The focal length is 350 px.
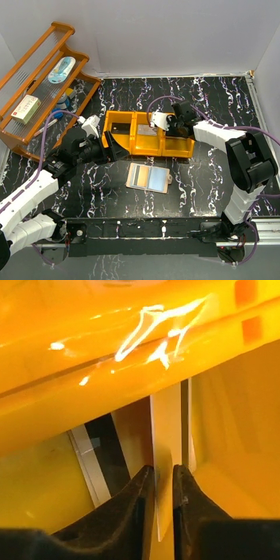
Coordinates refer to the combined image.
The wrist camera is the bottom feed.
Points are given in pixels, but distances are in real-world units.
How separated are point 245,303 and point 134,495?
0.202 ft

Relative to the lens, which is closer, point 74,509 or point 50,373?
point 50,373

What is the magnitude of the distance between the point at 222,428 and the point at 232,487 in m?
0.033

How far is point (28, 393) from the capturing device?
6.8 cm

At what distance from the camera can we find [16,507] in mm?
163

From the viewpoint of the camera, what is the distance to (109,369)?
71 millimetres

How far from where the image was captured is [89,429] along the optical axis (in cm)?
15.8

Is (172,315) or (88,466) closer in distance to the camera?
(172,315)

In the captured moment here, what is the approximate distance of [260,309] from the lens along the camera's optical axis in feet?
0.262

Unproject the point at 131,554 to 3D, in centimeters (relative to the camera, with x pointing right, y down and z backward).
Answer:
(-0.2, 2.7, -6.9)

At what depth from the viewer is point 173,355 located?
7.5 centimetres

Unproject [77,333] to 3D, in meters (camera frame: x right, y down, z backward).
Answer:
(-0.011, -0.016, -0.066)

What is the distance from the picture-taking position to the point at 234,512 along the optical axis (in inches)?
6.54

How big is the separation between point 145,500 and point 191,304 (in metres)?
0.057

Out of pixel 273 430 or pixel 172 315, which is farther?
pixel 273 430

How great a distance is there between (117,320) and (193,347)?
0.018 meters

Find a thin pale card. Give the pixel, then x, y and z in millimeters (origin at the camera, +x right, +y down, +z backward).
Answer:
[166, 423], at (12, 2, -143)

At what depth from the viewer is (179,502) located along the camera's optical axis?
97 millimetres
